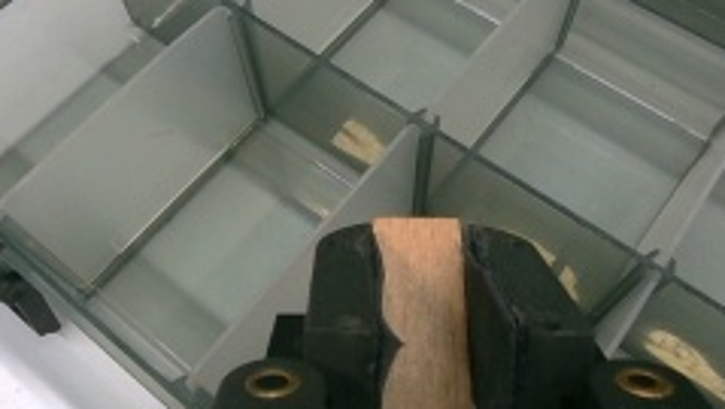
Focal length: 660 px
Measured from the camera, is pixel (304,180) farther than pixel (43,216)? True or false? True
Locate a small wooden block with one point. (426,334)
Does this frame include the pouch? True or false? False
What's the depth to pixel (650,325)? It's 0.123 meters away.
